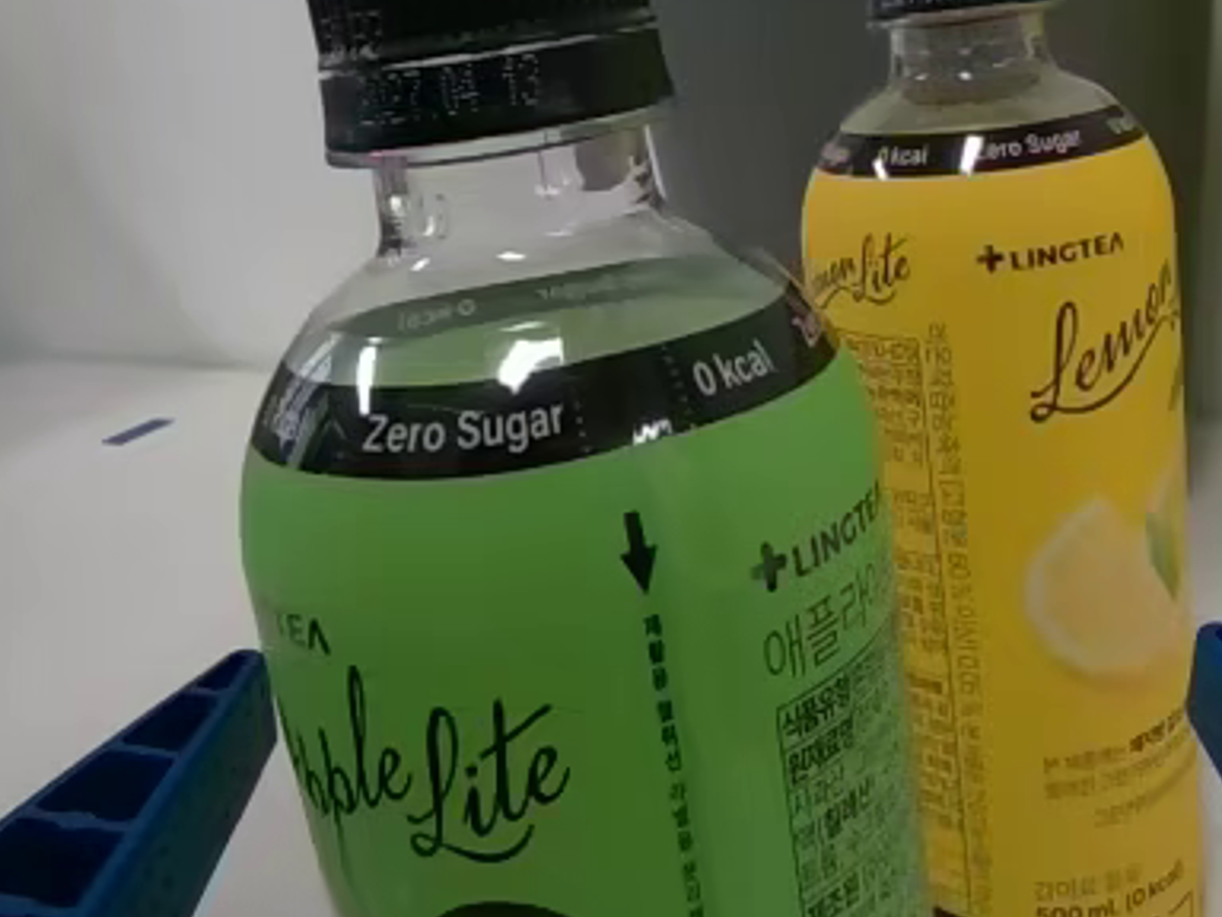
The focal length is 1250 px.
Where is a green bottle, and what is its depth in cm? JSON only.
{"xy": [571, 587], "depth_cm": 9.6}
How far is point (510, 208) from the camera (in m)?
0.107
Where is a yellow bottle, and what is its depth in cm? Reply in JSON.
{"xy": [1007, 278], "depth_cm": 18.9}
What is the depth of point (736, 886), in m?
0.105
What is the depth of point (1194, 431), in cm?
49.3
